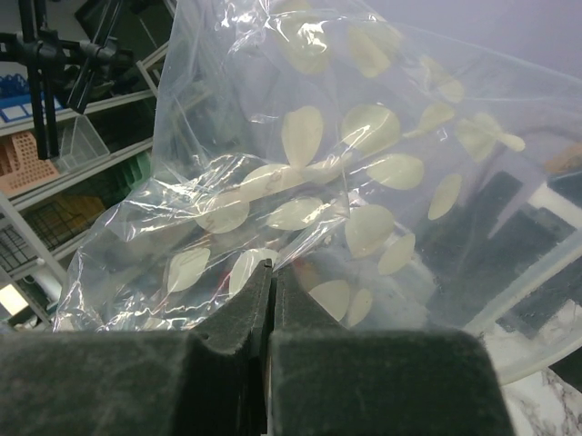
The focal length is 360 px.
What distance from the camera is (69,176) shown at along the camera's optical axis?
1734mm

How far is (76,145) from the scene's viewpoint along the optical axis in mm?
1812

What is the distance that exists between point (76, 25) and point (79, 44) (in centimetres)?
217.1

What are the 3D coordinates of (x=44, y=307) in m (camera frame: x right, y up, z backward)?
(-1.303, -0.454, -1.837)

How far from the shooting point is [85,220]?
1.734 meters

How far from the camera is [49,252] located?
1.595 metres

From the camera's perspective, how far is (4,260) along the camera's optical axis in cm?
170.0

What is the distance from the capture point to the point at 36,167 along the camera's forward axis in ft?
5.380

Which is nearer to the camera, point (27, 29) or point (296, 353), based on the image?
point (296, 353)

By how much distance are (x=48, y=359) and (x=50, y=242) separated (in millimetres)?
1911

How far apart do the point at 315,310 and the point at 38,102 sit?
567 mm

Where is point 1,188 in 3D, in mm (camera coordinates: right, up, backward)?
(-1261, 139, -1517)

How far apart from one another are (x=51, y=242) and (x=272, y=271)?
1.841m

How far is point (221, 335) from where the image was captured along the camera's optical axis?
0.073 meters

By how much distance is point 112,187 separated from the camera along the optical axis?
197.9 cm

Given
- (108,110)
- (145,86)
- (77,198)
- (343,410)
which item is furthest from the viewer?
(145,86)

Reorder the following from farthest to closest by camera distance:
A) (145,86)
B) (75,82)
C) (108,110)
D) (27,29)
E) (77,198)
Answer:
1. (145,86)
2. (108,110)
3. (77,198)
4. (75,82)
5. (27,29)

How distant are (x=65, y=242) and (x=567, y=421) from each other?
185.2 cm

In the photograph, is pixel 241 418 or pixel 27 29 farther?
pixel 27 29

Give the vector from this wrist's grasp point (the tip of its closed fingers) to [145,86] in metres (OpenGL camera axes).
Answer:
(-0.933, 0.870, -2.095)

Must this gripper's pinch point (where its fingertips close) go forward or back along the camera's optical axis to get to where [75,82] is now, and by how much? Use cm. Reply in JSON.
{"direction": "forward", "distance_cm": 39.6}

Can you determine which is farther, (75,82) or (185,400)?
(75,82)

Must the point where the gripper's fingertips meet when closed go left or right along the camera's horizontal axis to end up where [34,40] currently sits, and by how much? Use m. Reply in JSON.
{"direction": "left", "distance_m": 0.327}

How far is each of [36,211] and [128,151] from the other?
590 mm

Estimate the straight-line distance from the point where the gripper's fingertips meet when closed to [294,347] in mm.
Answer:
118

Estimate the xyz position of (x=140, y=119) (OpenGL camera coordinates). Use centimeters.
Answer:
(-97.0, 64.1, -224.0)

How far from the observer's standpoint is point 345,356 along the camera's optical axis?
31 millimetres
